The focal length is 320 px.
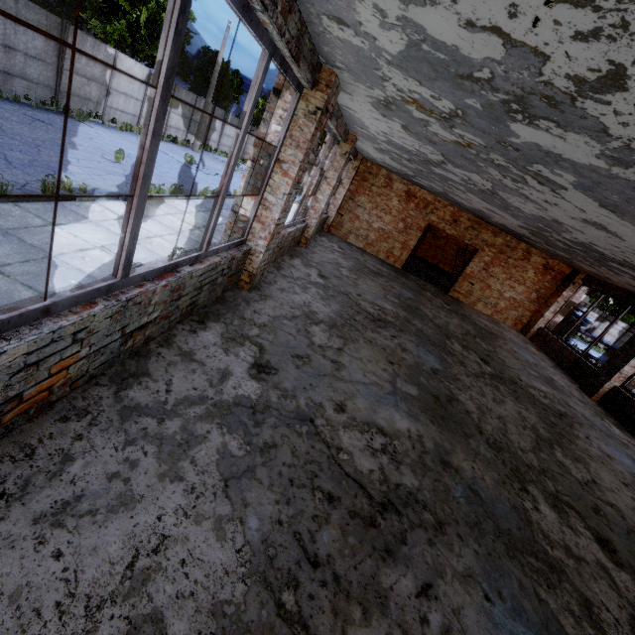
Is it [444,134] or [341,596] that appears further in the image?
[444,134]

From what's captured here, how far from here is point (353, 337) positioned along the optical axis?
5512 millimetres

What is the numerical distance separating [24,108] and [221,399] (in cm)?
1807

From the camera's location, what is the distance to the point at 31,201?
698 cm

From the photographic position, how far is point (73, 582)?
61.1 inches

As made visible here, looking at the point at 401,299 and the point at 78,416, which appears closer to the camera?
the point at 78,416

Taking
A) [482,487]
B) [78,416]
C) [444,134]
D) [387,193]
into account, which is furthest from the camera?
[387,193]

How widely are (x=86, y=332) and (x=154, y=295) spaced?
0.70m

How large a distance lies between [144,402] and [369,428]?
2.31 m

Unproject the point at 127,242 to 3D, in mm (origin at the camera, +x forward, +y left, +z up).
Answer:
(2312, 1384, 546)

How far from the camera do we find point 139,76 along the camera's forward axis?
1912 centimetres

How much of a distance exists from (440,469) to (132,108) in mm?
25529

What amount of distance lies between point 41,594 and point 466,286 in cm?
1488

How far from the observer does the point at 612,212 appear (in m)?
3.72

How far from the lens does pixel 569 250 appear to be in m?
8.52

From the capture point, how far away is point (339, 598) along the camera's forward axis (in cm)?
201

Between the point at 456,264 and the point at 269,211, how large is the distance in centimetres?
1756

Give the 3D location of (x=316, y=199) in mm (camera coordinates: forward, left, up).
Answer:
(8797, 41, 3258)

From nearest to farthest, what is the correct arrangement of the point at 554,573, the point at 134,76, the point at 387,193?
the point at 554,573, the point at 387,193, the point at 134,76

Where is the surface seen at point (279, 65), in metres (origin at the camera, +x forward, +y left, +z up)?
(3.15, 0.38, 2.50)

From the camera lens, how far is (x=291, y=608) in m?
1.85

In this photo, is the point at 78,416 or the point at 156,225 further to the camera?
the point at 156,225

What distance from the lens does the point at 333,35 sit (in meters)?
2.91
